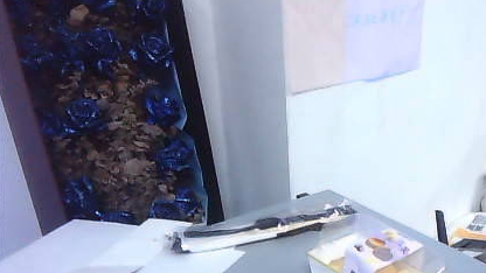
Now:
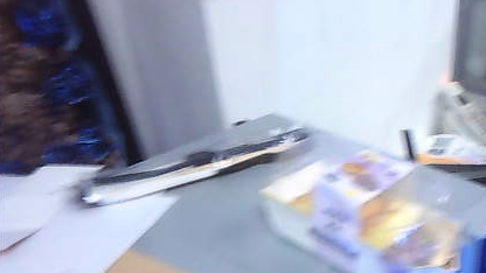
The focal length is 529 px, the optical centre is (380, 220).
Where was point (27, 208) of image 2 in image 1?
[137, 249]
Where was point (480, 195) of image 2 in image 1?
[482, 272]
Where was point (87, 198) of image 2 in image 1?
[179, 247]
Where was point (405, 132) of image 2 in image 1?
[438, 212]
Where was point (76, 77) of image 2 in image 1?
[181, 149]
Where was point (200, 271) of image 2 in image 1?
out of view
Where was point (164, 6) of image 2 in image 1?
[254, 97]
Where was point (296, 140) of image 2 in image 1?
[341, 214]
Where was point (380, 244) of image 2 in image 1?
out of view
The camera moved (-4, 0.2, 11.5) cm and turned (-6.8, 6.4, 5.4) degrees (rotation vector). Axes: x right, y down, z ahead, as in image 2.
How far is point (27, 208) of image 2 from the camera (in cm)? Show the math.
Same point in image 1: (137, 249)
Lens distortion: small
Without the rotation = (137, 249) rotated by (6.8, -6.4, -5.4) degrees = (63, 213)
Shift in x = 63 - 27 = 36 px
Pixels from centre = 63 - 380 = -317 px
Depth = (focal length · move right - pixels from centre · move ahead) / shift = (529 · (-4) - (-317) · 11.5) / 36 = (-2116 - (-3645.5)) / 36 = 1529.5 / 36 = 42.5 cm
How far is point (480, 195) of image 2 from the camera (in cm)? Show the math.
Same point in image 1: (482, 272)
Lens distortion: small
Without the rotation = (482, 272) rotated by (6.8, -6.4, -5.4) degrees = (423, 202)
Shift in x = 423 - 480 = -57 px
Pixels from centre = 423 - 380 = 43 px
Depth = (focal length · move right - pixels from centre · move ahead) / shift = (529 · (-4) - 43 · 11.5) / (-57) = (-2116 - 494.5) / (-57) = -2610.5 / (-57) = 45.8 cm
